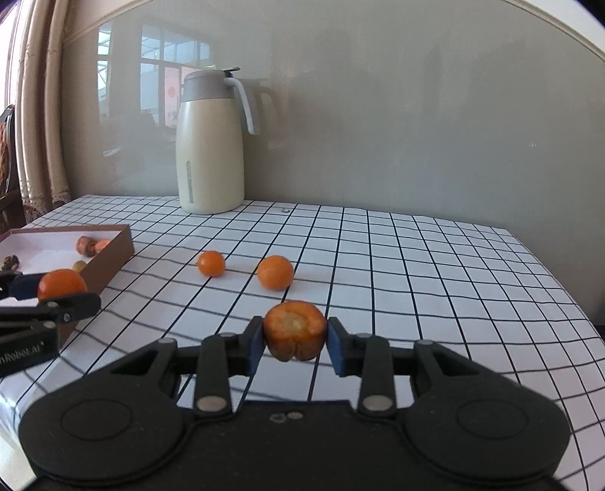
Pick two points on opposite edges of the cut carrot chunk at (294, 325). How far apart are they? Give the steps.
Real size ≈ 3.0 cm
Opposite edges: (294, 300), (294, 358)
Apparent size = 358 − 300 = 58 px
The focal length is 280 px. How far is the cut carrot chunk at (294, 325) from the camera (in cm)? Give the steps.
Distance from the camera = focal length × real size / apparent size = 280 × 3.0 / 58 = 14.5 cm
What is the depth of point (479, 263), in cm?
37.1
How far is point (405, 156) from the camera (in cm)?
50.6
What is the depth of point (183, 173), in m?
0.48
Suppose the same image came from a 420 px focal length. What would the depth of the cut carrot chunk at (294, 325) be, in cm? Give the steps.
Distance from the camera = focal length × real size / apparent size = 420 × 3.0 / 58 = 21.7 cm
